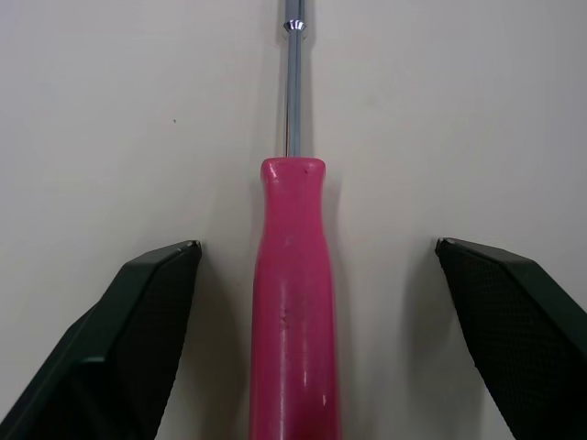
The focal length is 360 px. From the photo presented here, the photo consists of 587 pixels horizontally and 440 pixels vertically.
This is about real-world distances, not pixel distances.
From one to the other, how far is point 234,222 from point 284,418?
53mm

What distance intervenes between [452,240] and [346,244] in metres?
0.029

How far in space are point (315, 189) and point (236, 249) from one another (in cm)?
2.9

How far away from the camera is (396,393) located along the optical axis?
0.093 meters

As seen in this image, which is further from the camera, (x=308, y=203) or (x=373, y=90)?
(x=373, y=90)

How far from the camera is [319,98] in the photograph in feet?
0.395

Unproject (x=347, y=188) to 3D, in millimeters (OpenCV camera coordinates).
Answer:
(16, -10, 111)

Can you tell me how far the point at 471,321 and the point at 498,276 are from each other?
16 millimetres

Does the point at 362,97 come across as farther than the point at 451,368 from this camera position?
Yes

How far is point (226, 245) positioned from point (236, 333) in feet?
0.081

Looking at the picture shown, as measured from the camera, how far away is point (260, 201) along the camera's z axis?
0.354 feet

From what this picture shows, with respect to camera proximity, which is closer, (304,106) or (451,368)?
(451,368)

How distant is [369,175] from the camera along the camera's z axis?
0.111 metres

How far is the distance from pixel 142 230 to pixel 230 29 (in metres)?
0.075

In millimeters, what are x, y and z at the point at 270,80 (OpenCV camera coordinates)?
(-8, -46, 119)

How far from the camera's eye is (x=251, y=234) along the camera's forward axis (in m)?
0.105

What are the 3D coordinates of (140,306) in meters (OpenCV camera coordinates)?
(-0.027, 0.015, 0.064)

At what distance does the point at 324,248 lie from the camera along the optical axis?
9.3cm

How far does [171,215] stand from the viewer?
10.5 cm

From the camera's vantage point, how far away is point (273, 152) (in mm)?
112

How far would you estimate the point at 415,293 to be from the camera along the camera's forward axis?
0.100 metres
